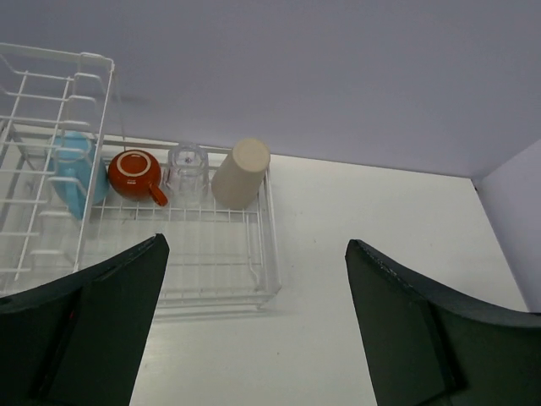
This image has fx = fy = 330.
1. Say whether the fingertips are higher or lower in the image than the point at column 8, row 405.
higher
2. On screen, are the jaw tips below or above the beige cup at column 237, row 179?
below
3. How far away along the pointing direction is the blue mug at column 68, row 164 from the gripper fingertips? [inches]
approximately 9.7 in
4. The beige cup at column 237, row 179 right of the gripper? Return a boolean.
false
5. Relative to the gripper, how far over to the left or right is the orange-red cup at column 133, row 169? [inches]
left: 8.4 in
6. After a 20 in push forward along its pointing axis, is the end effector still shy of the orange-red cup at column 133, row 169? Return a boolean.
false
